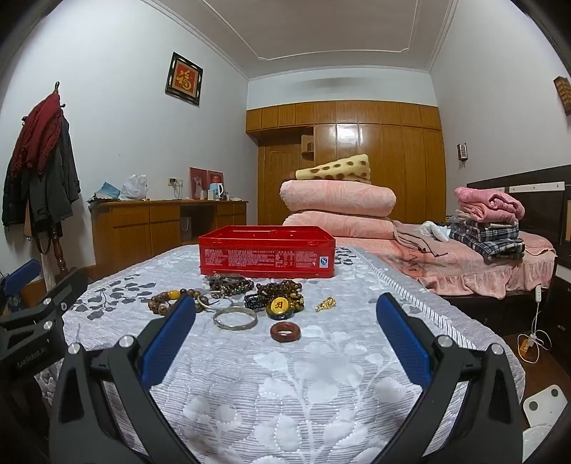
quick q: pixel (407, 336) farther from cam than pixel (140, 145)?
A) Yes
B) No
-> B
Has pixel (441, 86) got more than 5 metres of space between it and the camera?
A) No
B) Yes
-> A
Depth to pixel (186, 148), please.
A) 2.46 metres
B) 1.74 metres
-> A
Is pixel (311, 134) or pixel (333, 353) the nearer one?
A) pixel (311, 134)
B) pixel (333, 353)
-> B
